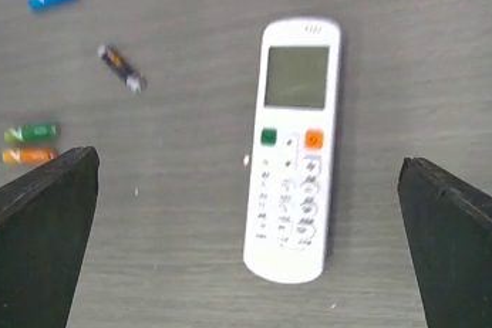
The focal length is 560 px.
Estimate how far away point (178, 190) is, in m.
0.35
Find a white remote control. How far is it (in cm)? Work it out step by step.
Location: (285, 250)
Edge pixels: (282, 283), (303, 17)
Apparent size = √((303 − 282)² + (283 − 17)²) = 267 px
True size ≈ 14.6 cm
Distance from the camera = focal length × true size ÷ apparent size = 560 × 14.6 ÷ 267 = 30.6 cm
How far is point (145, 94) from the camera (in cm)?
36.9
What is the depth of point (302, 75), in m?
0.31
